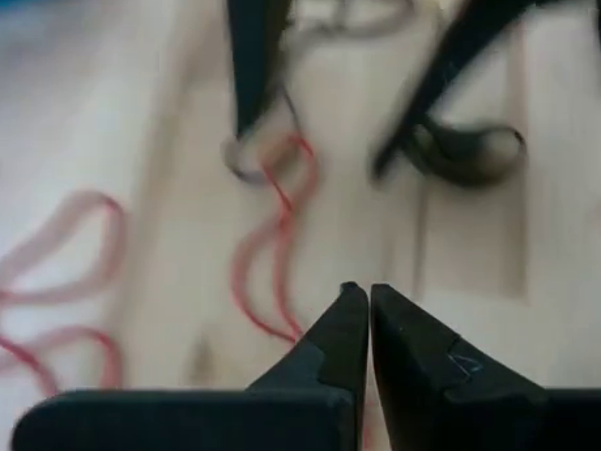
The range from the camera to the point at (122, 32) is 23.6 centimeters.
Of the point at (293, 208) and the point at (490, 339), the camera is farther from the point at (293, 208).
From the viewpoint of this photo, the point at (459, 131) is 18.7 centimeters away.
The point at (293, 208) and the point at (426, 89) sit about 9.0 centimeters from each other.
Between the point at (559, 144) and the point at (459, 131), the distance is 4.8 centimeters.
